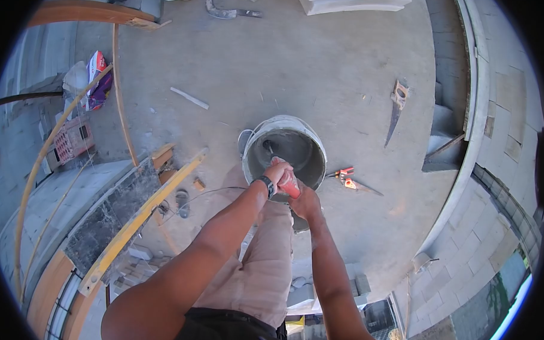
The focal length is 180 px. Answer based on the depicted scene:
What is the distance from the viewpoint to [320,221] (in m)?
0.484

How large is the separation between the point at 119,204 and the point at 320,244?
2.350 feet

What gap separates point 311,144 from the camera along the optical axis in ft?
2.811

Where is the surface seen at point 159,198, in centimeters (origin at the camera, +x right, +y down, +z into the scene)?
(-47.0, 11.6, 66.0)

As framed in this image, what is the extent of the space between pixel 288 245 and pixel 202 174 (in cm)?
73.7

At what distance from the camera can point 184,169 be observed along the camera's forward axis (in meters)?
0.831

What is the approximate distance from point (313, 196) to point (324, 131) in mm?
534

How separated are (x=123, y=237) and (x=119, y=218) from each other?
0.079 metres

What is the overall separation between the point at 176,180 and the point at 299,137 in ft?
2.022

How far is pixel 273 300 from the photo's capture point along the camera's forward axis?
1.459 feet

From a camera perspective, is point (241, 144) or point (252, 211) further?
point (241, 144)

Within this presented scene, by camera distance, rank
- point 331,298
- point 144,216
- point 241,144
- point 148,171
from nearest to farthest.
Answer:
point 331,298 < point 144,216 < point 148,171 < point 241,144

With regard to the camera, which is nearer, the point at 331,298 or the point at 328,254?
the point at 331,298

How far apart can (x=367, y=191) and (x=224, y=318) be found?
114.6cm

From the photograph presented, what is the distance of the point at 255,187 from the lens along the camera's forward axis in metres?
0.481

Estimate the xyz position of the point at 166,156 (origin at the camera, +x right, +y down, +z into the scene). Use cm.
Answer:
(-58.2, -8.0, 90.0)

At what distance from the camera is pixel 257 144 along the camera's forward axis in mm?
845

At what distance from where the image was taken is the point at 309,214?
501mm

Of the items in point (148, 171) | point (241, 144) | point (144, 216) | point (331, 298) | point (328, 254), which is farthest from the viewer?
point (241, 144)

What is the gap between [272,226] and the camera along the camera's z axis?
0.699 m

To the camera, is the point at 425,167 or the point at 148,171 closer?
the point at 148,171

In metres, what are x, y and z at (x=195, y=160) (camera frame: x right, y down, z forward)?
(-0.394, -0.048, 0.888)

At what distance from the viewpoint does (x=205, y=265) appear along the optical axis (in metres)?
0.251
